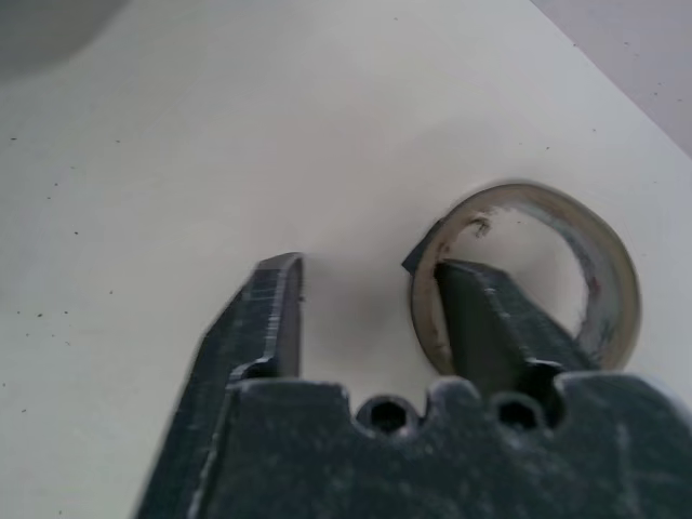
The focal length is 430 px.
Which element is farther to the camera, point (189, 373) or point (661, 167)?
point (661, 167)

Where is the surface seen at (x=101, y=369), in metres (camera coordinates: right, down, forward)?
(-0.058, 0.028, 0.100)

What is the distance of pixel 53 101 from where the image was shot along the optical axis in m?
0.10

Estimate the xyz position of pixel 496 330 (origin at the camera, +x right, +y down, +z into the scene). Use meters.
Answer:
(0.027, 0.014, 0.075)

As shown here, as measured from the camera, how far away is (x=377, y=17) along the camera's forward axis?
0.402ft

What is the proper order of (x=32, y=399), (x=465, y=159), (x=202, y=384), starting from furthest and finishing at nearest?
(x=465, y=159) > (x=32, y=399) > (x=202, y=384)

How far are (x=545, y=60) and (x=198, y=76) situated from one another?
103mm

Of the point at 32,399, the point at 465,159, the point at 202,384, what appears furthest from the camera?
the point at 465,159

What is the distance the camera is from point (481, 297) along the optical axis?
0.276 feet

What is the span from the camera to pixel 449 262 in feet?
0.36

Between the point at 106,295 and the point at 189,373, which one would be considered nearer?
the point at 189,373

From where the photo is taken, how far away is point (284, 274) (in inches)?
3.71

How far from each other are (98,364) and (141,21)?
0.287 ft

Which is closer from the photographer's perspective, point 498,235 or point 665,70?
point 498,235

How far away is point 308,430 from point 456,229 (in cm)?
7.5

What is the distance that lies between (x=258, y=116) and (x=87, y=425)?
0.09m

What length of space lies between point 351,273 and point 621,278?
0.07 m

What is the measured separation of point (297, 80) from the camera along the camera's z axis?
0.379ft

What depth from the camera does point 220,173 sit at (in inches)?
4.30

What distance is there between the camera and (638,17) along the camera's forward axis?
0.14 meters

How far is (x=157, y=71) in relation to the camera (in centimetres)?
10.9

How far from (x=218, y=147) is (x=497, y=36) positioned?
0.295 ft

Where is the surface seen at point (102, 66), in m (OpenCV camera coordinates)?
(-0.061, -0.047, 0.107)
